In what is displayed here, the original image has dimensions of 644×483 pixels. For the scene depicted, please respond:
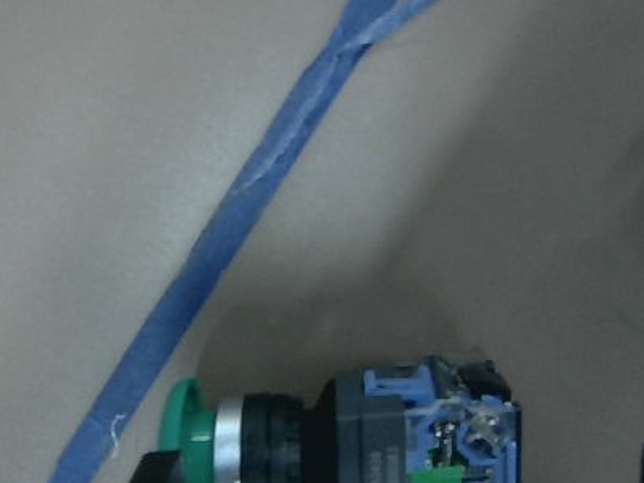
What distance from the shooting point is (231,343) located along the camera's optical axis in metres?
0.190

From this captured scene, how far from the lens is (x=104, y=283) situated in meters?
0.189

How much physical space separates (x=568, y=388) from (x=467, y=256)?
0.138 feet

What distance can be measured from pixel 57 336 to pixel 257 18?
94mm

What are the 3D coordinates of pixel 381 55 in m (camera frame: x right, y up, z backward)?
(0.014, 0.044, -0.175)

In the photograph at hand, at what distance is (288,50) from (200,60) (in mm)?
21

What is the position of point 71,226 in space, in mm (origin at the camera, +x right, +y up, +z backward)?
(-62, 4, -187)

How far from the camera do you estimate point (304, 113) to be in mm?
178

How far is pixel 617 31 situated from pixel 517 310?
0.071m

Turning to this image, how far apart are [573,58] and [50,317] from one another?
14.2 cm

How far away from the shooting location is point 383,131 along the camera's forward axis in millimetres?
178

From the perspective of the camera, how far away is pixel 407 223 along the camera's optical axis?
7.14 inches

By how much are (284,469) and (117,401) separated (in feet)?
0.178

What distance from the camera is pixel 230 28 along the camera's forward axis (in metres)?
0.176

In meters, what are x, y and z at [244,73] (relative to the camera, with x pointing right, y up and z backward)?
(-0.019, 0.040, -0.177)

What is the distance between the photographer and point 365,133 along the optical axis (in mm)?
178

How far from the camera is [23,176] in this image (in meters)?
0.185

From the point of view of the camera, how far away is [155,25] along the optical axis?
0.580ft
